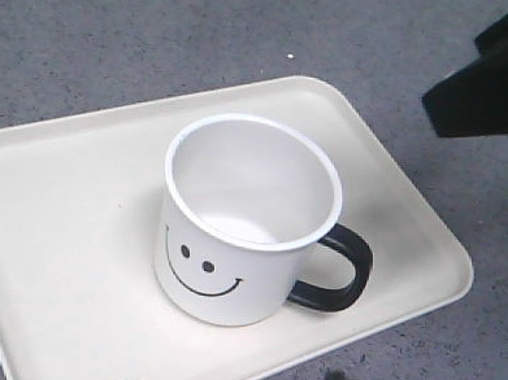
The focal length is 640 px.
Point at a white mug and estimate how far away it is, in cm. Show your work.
Position in the image: (254, 188)
Edge pixels: (263, 117), (263, 318)
Apparent size = 318 − 117 = 201 px
Physical size ≈ 11.3 cm
Depth = focal length × physical size ÷ apparent size = 640 × 11.3 ÷ 201 = 36.0 cm
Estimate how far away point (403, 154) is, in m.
0.503
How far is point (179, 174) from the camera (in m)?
0.341
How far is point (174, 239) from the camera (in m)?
0.327
